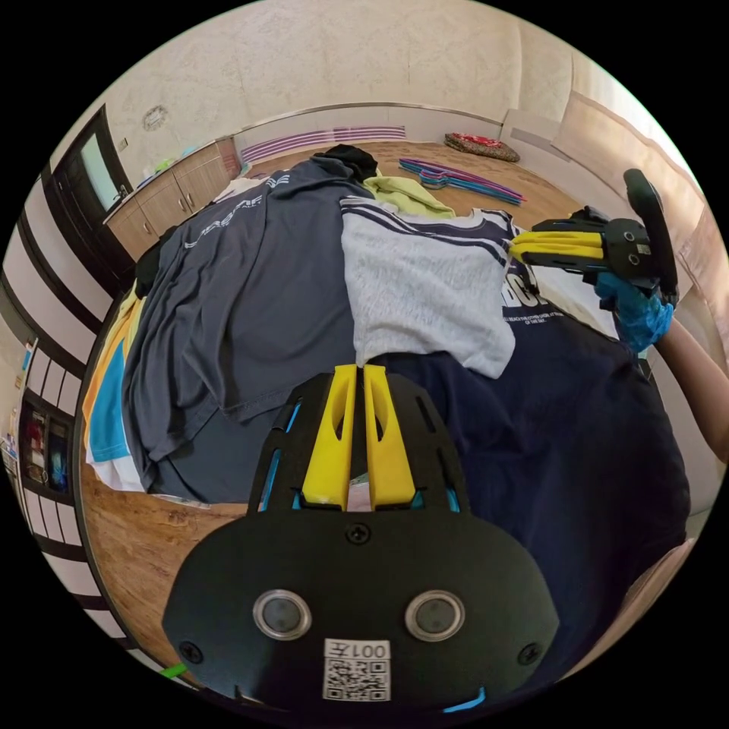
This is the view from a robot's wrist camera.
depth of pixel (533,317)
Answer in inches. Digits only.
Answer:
8.7
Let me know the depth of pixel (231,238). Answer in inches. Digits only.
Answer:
9.5
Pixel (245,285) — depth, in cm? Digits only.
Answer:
19.0
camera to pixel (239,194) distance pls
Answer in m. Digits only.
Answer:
0.347
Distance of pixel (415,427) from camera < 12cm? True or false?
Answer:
true
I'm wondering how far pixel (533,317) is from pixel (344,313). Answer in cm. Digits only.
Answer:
23.7
